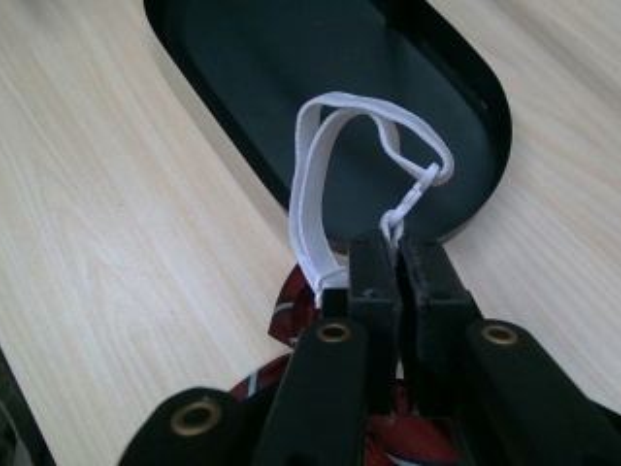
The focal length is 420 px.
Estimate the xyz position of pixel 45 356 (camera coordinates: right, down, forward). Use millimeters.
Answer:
(-158, 74, 268)

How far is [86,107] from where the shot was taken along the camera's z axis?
0.316 metres

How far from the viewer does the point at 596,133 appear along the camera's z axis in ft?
0.857

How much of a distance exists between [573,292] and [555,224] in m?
0.043

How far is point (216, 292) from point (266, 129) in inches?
4.48

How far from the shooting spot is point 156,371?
25.6cm

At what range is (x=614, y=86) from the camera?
26.9cm

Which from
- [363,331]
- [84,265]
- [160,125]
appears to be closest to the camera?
[363,331]

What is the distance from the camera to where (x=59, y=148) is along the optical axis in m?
0.309

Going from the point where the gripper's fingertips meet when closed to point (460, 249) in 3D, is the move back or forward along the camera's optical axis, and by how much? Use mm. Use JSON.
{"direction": "forward", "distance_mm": 141}

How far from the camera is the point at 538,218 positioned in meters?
0.251

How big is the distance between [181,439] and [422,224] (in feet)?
0.736

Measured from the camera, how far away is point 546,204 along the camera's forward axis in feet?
0.828

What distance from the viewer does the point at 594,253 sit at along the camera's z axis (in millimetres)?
240

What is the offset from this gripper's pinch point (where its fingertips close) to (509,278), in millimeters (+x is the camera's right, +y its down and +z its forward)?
(100, 21, 132)

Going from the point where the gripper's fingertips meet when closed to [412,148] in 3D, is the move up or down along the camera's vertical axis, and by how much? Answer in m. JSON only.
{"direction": "up", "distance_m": 0.063}

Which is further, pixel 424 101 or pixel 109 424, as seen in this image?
pixel 424 101

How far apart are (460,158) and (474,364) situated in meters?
0.227

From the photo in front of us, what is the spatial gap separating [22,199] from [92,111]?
0.076m

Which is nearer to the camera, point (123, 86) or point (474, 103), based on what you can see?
point (474, 103)

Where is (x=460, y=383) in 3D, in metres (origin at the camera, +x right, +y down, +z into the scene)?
(0.025, 0.025, 0.068)

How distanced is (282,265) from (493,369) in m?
0.210

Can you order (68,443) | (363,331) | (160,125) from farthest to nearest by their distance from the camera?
(160,125), (68,443), (363,331)

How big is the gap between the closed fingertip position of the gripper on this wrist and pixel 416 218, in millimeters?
157

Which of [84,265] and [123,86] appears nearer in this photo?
[84,265]

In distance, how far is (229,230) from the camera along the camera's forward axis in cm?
27.5

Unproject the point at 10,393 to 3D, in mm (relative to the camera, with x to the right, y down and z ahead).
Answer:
(-212, 114, 320)
